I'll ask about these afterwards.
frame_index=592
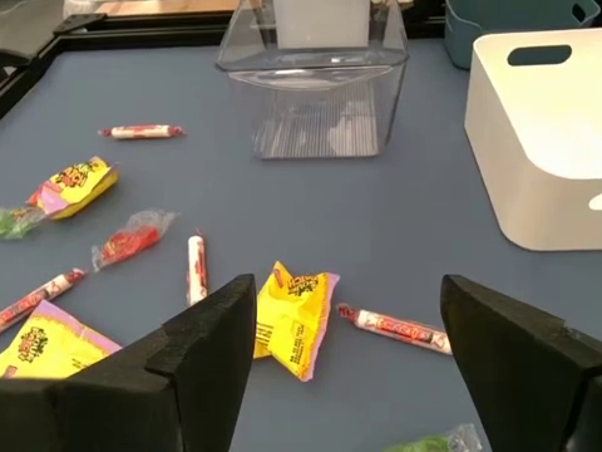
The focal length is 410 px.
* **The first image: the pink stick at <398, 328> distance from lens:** 26 cm
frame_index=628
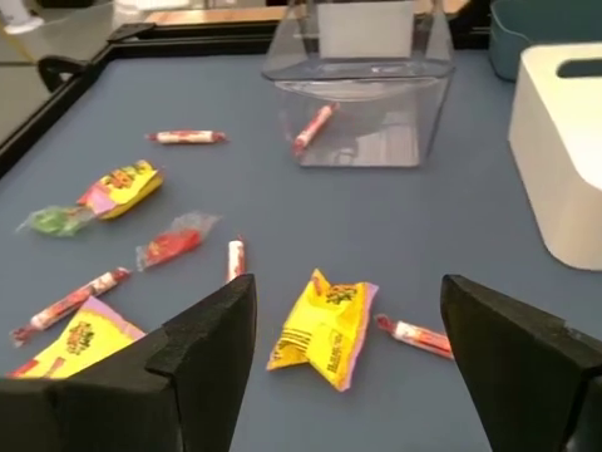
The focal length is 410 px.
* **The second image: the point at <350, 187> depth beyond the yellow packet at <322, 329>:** 12 cm
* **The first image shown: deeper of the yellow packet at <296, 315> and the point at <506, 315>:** The yellow packet at <296, 315>
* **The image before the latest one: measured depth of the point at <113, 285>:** 32 cm
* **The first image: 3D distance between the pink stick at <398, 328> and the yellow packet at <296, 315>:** 7 cm
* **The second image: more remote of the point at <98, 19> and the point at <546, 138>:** The point at <98, 19>
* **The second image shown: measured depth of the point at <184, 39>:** 62 cm
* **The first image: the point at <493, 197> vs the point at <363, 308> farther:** The point at <493, 197>
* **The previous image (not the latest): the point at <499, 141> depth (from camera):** 31 cm
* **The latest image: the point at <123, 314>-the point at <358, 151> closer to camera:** The point at <123, 314>
